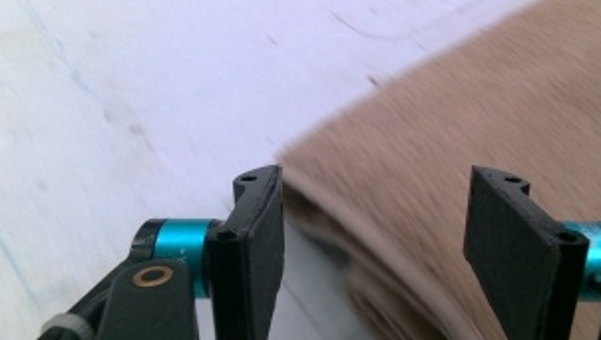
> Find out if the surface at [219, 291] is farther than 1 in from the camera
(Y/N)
Y
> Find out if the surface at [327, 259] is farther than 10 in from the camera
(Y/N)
N
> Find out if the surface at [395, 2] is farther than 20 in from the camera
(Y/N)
N
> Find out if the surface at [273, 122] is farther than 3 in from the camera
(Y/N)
Y
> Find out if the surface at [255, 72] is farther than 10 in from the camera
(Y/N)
N
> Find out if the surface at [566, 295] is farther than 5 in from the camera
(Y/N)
N
